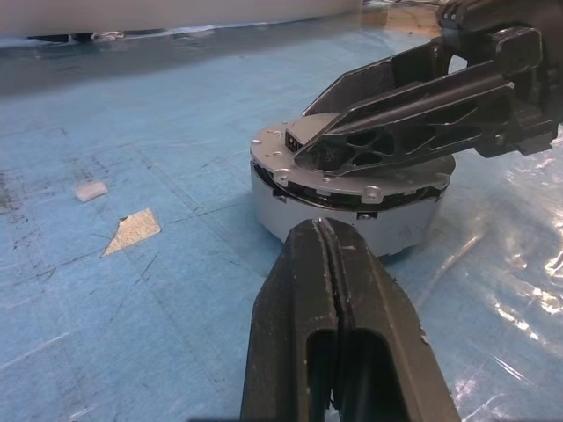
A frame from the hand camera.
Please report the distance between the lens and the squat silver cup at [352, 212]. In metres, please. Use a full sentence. The z-distance from the camera to the squat silver cup at [352, 212] is 0.129 metres.
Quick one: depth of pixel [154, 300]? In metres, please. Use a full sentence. Pixel [154, 300] lies at roughly 0.139 metres from the camera.
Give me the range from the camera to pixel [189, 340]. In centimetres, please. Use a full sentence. In this image, the depth of pixel [189, 340] is roughly 12.4 centimetres.
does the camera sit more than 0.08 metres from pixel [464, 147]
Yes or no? Yes.
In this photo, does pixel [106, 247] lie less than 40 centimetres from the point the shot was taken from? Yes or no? Yes.
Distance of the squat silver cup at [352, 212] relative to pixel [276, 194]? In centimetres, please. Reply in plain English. Straight-line distance, pixel [276, 194] to the squat silver cup at [352, 212]: 3.2 centimetres.
